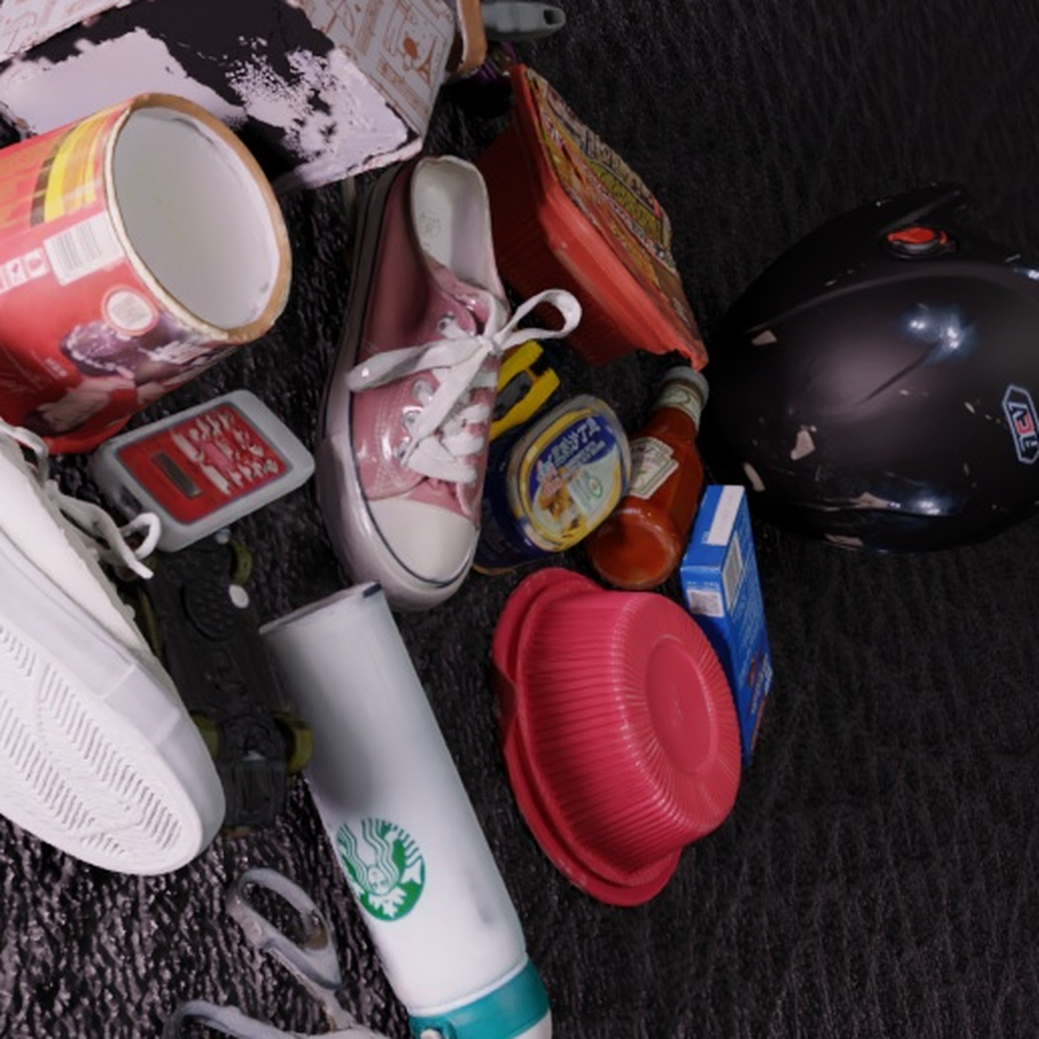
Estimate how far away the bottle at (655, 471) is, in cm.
116.3
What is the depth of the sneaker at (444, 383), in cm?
92.6
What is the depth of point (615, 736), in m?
1.00
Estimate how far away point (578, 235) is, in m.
1.08
